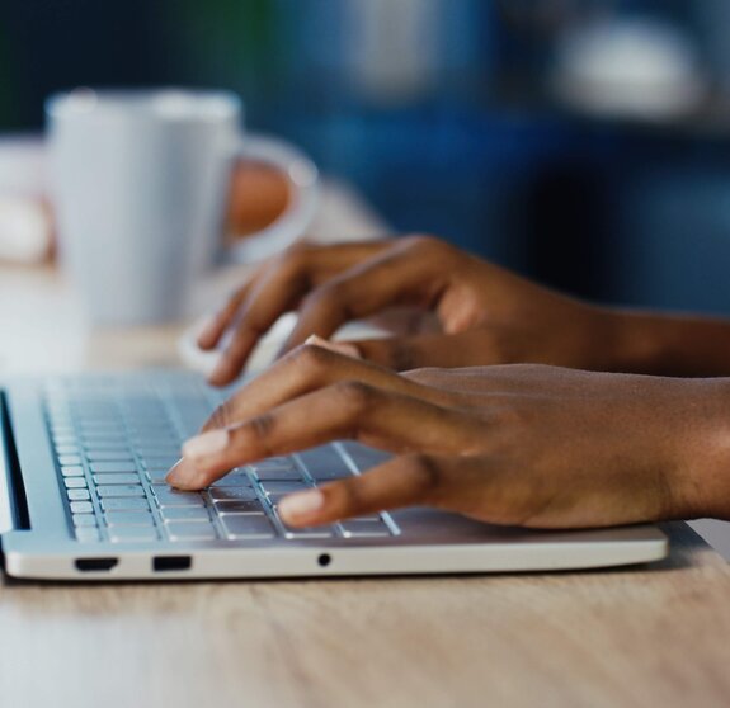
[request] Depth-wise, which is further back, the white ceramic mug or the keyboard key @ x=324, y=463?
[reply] The white ceramic mug.
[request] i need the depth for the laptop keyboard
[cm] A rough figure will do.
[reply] About 74 cm.
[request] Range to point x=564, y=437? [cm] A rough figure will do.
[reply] About 69 cm.
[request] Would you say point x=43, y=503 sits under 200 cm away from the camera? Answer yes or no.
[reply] Yes.
